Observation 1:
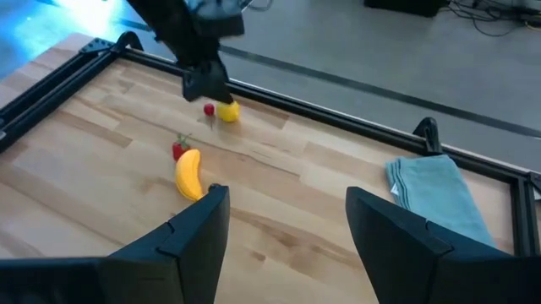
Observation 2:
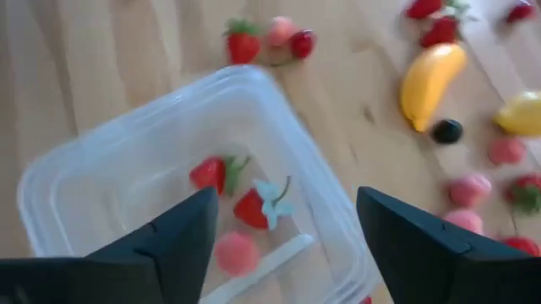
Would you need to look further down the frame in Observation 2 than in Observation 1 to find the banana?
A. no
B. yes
A
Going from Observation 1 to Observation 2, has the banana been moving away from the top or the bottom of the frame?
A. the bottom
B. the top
A
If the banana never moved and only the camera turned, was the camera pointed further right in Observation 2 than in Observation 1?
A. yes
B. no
B
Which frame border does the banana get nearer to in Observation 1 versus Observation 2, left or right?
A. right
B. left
B
